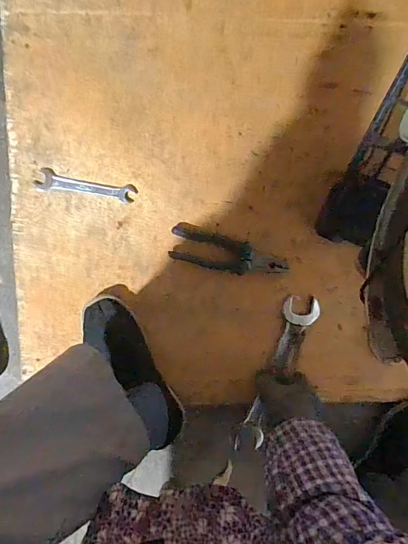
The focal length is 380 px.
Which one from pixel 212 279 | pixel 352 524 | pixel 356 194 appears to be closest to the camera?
pixel 352 524

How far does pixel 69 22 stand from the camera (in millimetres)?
585

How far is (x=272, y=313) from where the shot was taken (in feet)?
2.102

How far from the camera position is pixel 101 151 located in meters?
0.609

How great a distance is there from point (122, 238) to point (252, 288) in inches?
9.21

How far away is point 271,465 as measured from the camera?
18.79 inches

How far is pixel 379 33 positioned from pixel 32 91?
554 millimetres

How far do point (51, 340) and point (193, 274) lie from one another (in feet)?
0.867

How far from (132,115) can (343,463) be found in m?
0.571

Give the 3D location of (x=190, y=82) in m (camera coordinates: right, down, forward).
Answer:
(-0.022, -0.299, 0.595)

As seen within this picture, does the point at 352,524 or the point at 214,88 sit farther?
the point at 214,88

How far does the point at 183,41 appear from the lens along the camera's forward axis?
0.591 metres

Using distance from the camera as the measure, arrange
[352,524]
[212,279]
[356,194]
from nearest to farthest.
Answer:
1. [352,524]
2. [356,194]
3. [212,279]

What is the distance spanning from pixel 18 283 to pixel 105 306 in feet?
0.523

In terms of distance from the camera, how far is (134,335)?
23.22 inches

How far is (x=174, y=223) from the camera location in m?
0.619

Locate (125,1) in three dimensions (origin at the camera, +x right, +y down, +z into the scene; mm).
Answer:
(-122, -420, 584)

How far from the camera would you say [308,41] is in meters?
0.598

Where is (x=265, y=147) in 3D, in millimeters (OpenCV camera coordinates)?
(101, -203, 611)

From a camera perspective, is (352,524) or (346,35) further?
(346,35)

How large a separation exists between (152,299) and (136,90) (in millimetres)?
337

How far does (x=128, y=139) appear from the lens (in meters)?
0.606
